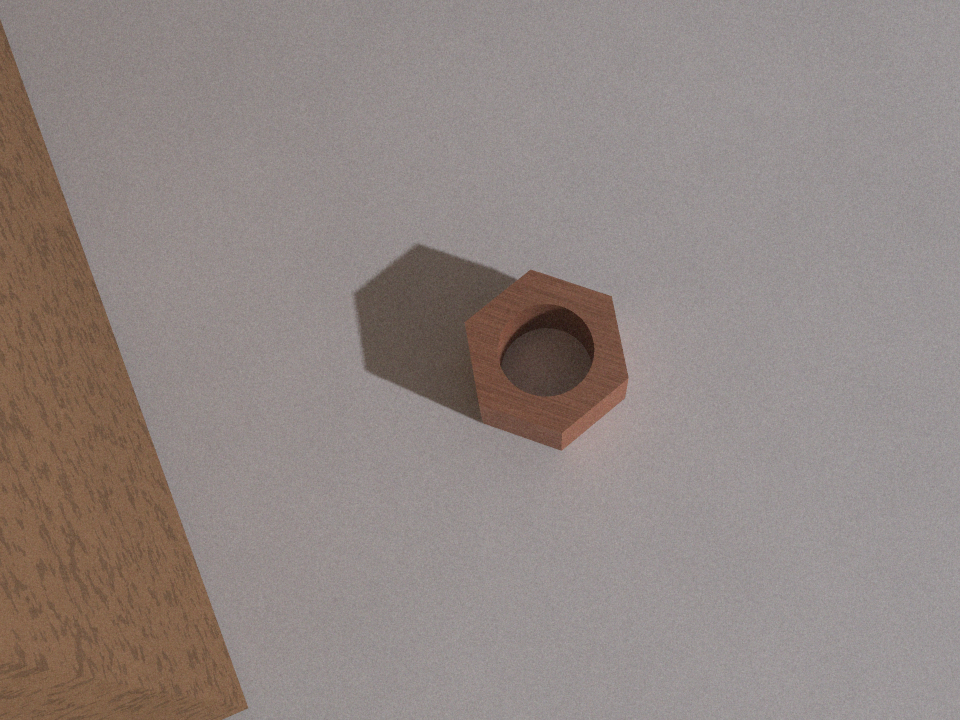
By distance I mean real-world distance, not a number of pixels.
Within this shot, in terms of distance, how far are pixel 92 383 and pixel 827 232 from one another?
0.165 meters

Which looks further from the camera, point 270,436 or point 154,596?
point 270,436

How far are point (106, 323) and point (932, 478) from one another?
18.6cm

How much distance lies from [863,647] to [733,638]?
2.7 centimetres

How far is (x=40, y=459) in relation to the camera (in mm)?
215

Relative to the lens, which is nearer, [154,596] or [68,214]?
[154,596]

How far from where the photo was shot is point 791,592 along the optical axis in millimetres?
295

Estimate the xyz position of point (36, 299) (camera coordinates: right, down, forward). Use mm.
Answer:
(-82, -11, 257)

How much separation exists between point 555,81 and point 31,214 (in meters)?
0.125

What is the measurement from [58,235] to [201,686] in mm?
106

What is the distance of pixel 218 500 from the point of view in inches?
12.09

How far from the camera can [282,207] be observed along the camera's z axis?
0.326 meters

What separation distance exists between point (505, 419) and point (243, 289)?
7.1cm

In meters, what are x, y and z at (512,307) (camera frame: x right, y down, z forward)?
(0.007, -0.011, 0.298)

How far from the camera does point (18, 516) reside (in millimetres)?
192

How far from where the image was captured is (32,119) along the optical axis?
330 mm

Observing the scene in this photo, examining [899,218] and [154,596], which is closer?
[154,596]

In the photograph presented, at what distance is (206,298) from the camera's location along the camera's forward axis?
1.052ft

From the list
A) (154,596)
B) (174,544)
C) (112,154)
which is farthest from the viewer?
(112,154)

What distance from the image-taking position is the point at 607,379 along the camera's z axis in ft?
0.959

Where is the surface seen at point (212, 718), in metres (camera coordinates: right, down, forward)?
(-0.055, 0.074, 0.285)

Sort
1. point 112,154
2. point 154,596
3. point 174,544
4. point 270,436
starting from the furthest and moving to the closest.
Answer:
point 112,154, point 270,436, point 174,544, point 154,596

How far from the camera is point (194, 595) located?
11.29 inches
